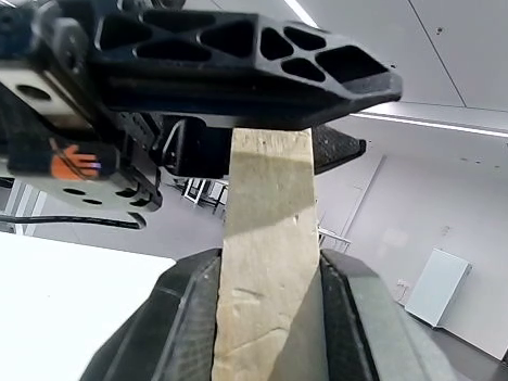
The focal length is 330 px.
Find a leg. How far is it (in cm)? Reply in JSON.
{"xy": [266, 369], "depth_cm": 7.9}
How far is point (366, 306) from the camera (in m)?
0.069
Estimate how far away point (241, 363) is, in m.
0.079
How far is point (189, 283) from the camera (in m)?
0.073
